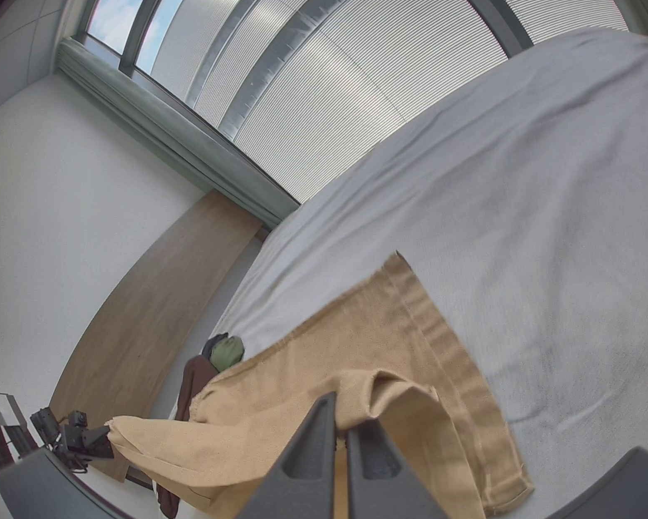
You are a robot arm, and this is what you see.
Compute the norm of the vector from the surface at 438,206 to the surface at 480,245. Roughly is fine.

102 mm

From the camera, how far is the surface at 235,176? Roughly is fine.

1152 mm

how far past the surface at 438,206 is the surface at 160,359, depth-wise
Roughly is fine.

465 mm

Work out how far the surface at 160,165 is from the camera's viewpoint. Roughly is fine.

1151 mm

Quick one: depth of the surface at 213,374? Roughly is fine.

405 mm

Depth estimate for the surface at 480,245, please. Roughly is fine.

165 mm

